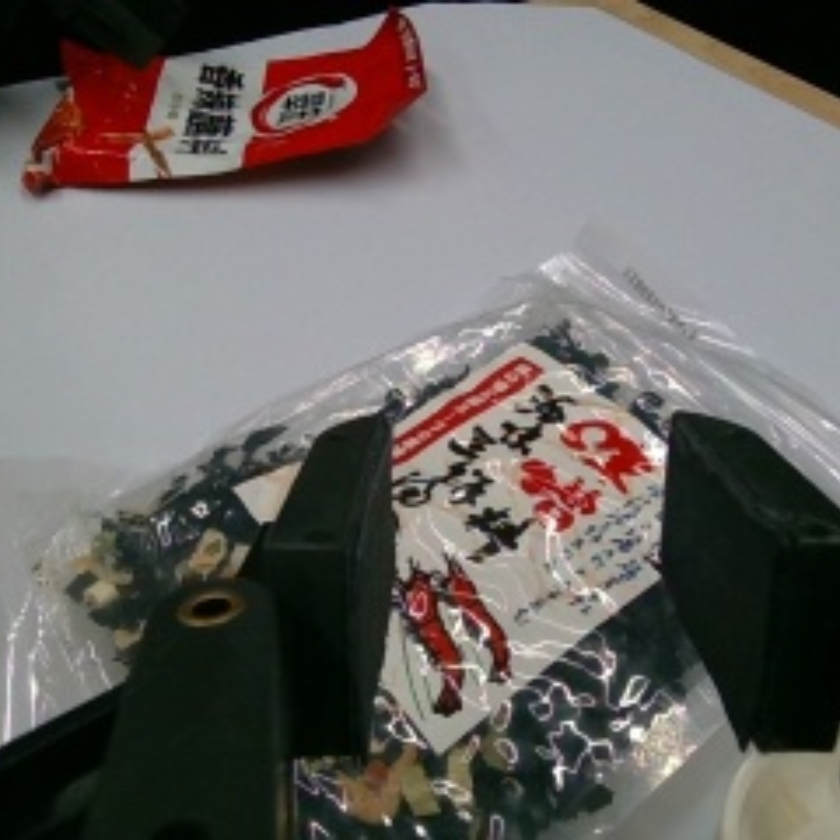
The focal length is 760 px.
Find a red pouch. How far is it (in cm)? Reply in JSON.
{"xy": [215, 113], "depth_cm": 43.6}
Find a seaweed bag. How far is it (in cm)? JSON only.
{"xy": [551, 708], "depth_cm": 18.6}
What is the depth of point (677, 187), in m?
0.398
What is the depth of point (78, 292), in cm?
33.5
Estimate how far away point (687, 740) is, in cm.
18.9
